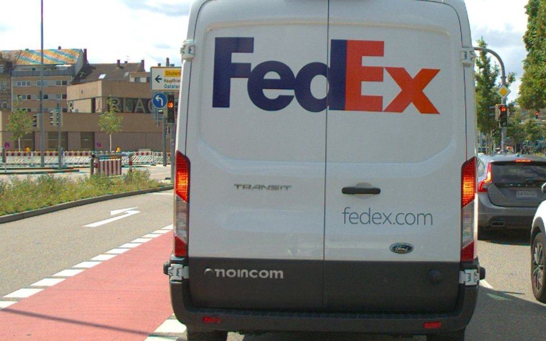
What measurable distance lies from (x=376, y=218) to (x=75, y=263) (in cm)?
691

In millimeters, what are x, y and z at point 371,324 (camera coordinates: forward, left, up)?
(5019, -592, -879)

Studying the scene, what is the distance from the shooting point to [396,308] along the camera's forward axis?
198 inches

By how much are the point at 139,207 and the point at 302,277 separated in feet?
53.1

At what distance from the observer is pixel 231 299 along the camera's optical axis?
5129mm

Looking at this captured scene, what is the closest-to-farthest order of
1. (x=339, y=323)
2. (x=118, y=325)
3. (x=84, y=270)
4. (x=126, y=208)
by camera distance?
(x=339, y=323)
(x=118, y=325)
(x=84, y=270)
(x=126, y=208)

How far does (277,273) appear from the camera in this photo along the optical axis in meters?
5.13

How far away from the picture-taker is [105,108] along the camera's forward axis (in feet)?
267

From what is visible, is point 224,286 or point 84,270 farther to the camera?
point 84,270

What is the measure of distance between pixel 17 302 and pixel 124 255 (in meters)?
3.58

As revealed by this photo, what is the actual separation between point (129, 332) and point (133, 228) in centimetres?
880

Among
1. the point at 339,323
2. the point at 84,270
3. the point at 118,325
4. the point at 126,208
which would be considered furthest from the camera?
the point at 126,208

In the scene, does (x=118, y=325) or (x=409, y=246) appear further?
(x=118, y=325)

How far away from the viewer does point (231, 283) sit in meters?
5.18

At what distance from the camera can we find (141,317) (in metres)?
7.74

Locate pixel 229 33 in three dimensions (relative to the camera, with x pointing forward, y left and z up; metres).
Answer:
(5.31, 0.27, 0.82)

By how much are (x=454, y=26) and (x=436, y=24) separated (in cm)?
14

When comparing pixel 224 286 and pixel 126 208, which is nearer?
pixel 224 286

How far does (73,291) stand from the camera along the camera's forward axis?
9.13 metres

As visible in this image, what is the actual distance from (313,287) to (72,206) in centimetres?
1607

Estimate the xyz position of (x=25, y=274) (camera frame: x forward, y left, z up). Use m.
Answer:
(10.26, 2.92, -1.17)

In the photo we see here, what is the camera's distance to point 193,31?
5.30 metres

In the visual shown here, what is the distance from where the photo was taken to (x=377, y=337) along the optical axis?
493 cm
